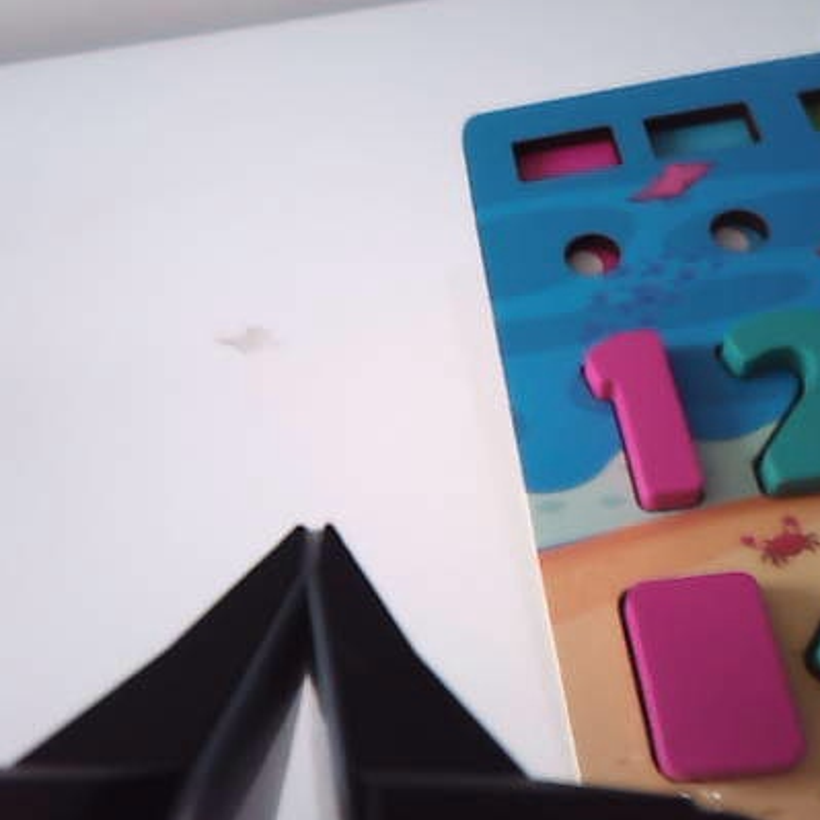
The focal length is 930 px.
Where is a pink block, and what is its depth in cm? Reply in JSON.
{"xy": [712, 679], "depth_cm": 17.5}
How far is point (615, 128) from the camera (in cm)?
25.7
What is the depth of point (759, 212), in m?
0.235
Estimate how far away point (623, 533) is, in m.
0.198
